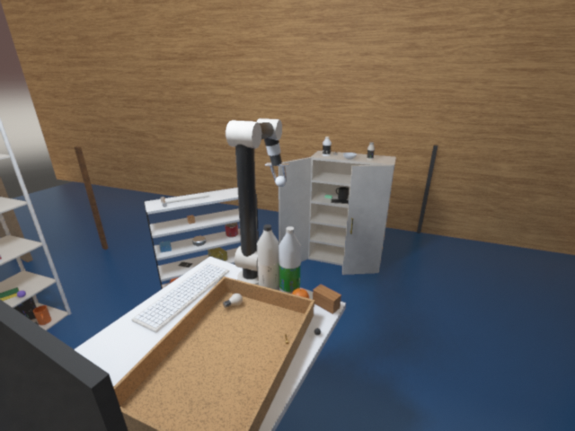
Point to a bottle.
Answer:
(289, 262)

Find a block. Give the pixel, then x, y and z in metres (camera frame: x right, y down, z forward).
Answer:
(326, 299), at (0.152, 0.327, 1.239)

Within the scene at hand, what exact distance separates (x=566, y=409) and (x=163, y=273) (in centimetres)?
229.3

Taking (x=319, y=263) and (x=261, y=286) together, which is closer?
(x=261, y=286)

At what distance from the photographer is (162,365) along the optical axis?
1026 millimetres

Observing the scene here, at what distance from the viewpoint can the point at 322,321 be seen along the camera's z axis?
121.0 cm

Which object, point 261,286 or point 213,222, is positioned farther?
point 213,222

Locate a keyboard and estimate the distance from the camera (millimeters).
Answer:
(179, 298), 1301 millimeters

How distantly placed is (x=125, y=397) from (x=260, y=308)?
528 millimetres

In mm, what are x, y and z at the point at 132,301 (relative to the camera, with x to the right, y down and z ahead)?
(-1114, 617, 2289)

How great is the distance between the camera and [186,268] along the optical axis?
82.75 inches

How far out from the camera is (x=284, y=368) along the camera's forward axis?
974 millimetres

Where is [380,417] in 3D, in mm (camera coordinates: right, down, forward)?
(446, 971, 1526)

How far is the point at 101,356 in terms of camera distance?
1.058m

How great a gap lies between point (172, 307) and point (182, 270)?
33.58 inches

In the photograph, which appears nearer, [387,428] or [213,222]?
[387,428]

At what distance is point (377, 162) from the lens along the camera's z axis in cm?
227.9

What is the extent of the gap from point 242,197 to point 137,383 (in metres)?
0.697

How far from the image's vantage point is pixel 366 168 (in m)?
2.219

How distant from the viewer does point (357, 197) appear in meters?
2.306
